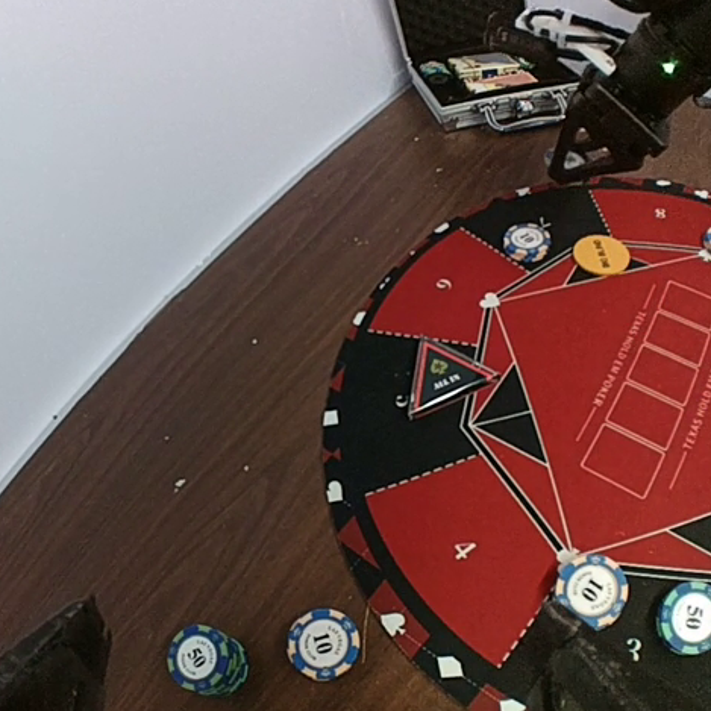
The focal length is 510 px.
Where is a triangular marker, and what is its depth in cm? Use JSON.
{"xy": [444, 375], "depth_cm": 35.1}
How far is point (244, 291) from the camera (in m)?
0.488
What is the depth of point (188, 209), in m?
0.528
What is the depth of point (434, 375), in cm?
35.4
